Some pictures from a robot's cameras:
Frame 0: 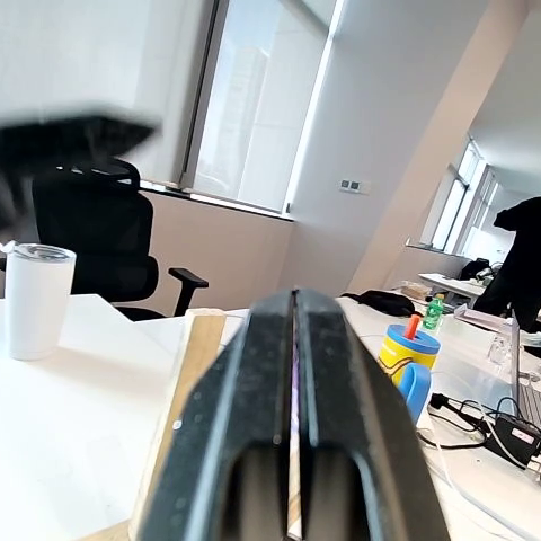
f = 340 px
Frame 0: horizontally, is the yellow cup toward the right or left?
Right.
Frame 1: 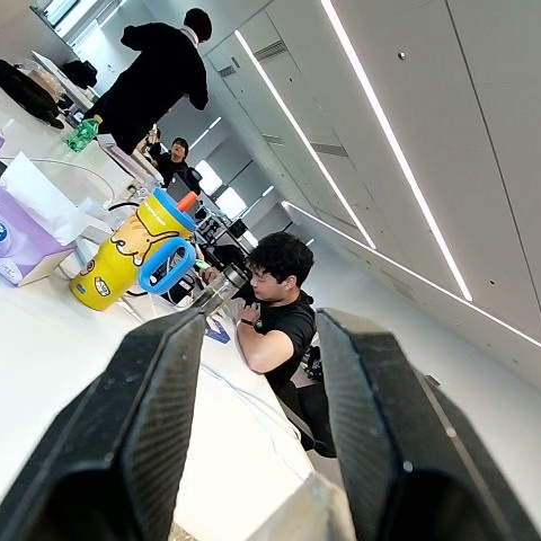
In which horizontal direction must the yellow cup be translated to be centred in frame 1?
Right.
